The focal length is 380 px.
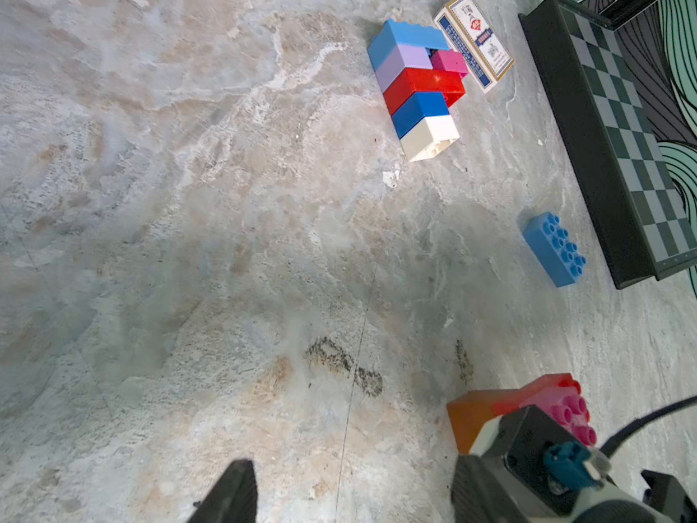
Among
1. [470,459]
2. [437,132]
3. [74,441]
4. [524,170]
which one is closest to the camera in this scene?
[470,459]

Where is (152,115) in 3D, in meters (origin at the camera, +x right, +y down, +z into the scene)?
(-0.110, -0.077, 0.213)

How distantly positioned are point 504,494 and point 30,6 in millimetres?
285

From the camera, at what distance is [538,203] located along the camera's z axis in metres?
0.399

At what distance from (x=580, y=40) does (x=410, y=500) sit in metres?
0.546

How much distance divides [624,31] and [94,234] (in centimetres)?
88.5

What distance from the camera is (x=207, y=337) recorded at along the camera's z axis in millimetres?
197

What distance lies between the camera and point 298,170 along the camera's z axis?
9.98 inches

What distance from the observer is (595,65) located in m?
0.489

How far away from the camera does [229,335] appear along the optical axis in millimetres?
202

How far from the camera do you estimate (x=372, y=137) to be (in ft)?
0.974

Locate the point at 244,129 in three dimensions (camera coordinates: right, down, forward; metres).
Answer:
(-0.066, -0.079, 0.240)

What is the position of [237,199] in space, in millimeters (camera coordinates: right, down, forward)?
(-66, -34, 225)

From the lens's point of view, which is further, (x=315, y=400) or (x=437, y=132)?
(x=437, y=132)

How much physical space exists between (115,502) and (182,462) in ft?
0.092

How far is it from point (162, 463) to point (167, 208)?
117 millimetres

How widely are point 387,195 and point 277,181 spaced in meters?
0.088

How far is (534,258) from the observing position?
1.199 feet

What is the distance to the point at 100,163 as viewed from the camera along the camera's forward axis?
192 mm

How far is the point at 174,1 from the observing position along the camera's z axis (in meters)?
0.240

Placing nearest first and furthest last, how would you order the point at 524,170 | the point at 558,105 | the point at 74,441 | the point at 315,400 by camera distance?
the point at 74,441, the point at 315,400, the point at 524,170, the point at 558,105

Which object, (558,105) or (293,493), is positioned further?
(558,105)

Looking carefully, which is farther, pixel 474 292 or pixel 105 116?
pixel 474 292
